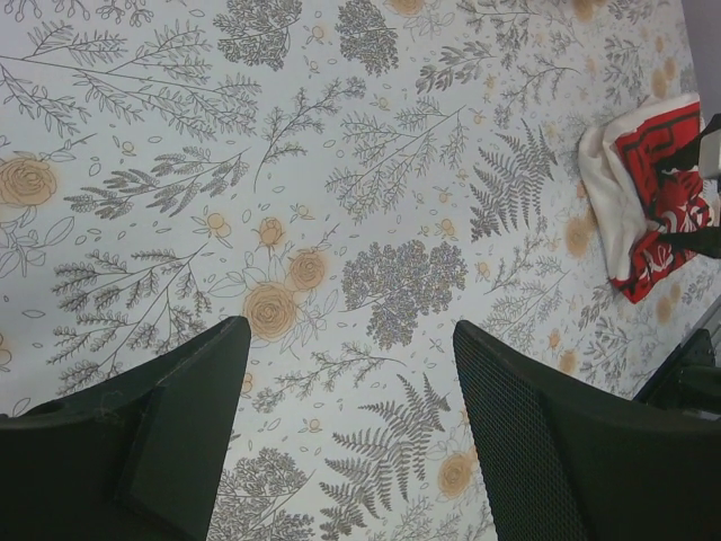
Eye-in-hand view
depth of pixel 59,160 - 0.247 m
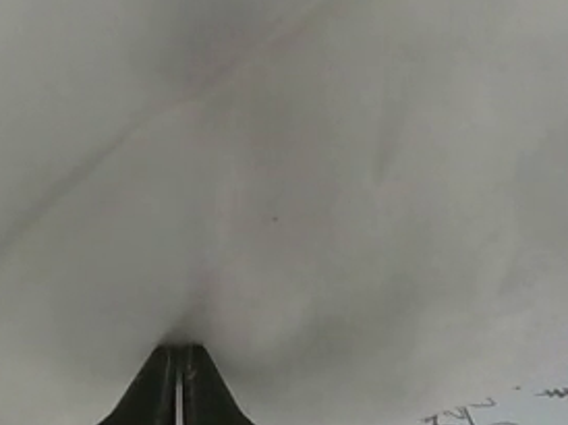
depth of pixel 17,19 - 0.125 m
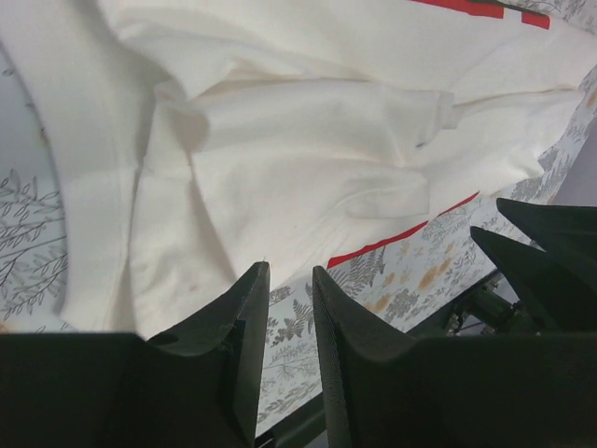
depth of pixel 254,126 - 0.187 m
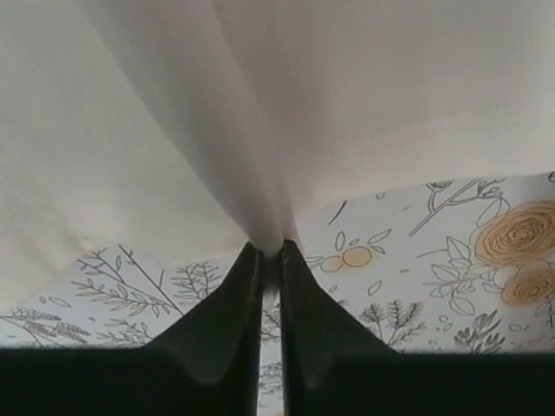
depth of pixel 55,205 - 0.169 m
